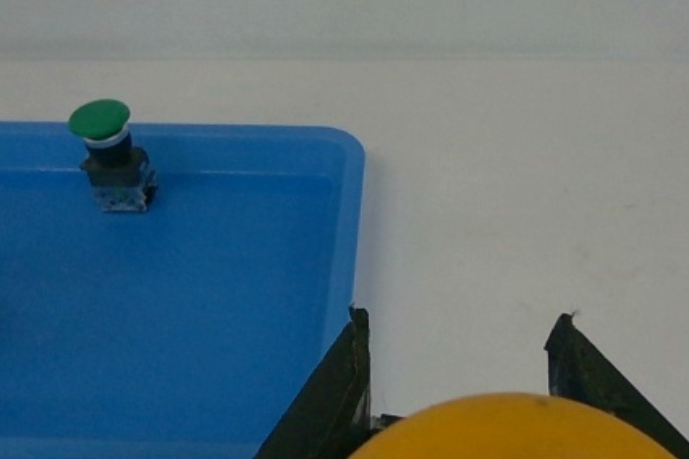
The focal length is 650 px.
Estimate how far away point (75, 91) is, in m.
0.57
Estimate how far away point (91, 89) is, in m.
0.58
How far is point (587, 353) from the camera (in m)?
0.09
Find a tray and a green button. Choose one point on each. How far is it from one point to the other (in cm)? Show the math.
Tray: pixel (135, 343), depth: about 37.6 cm
Green button: pixel (99, 118), depth: about 41.1 cm
Gap in the image plane: about 14.1 cm
Depth gap = 41.1 - 37.6 = 3.5 cm
Total distance = sqrt(gap in the image plane^2 + depth gap^2) = sqrt(14.1^2 + 3.5^2) = 14.5 cm
